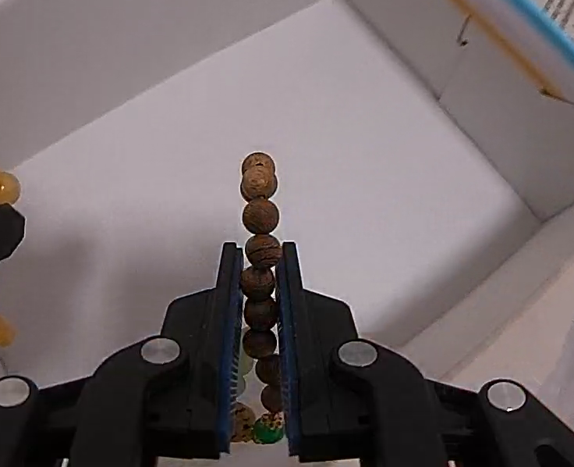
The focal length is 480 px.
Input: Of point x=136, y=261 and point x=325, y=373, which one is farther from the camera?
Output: I'd go with point x=136, y=261.
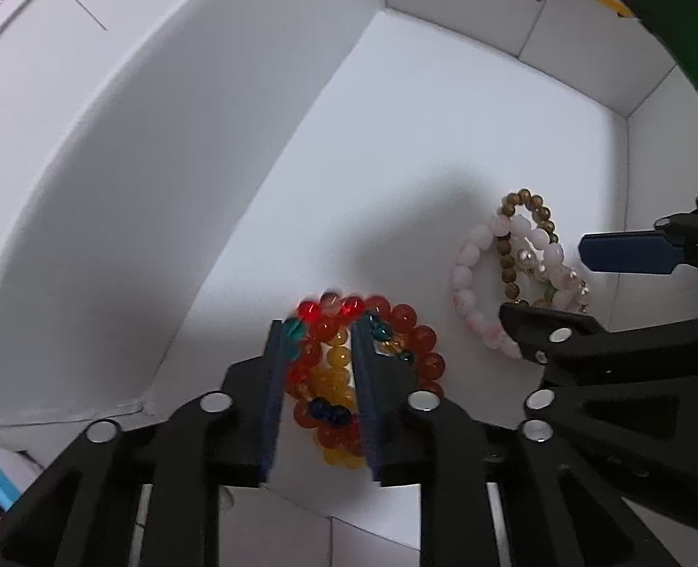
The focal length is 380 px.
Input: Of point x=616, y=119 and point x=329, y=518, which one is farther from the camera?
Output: I'd go with point x=616, y=119.
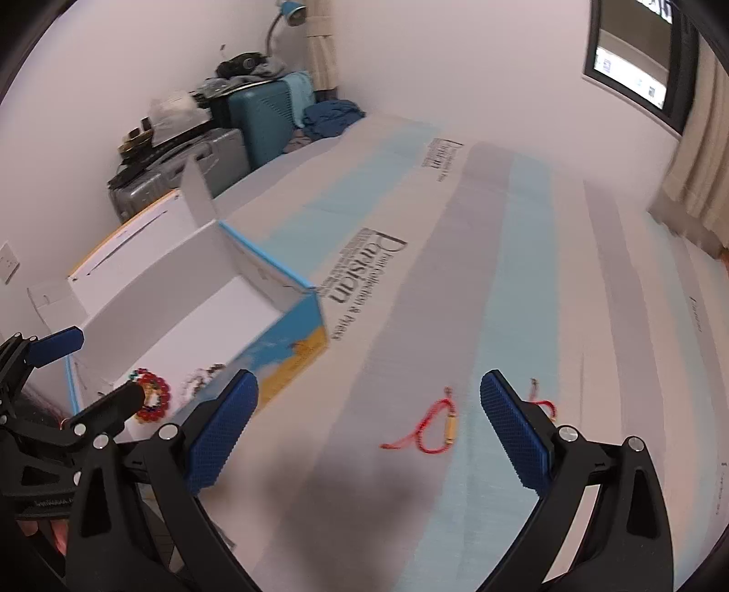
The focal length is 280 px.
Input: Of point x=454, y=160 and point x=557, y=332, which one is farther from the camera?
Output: I'd go with point x=454, y=160.
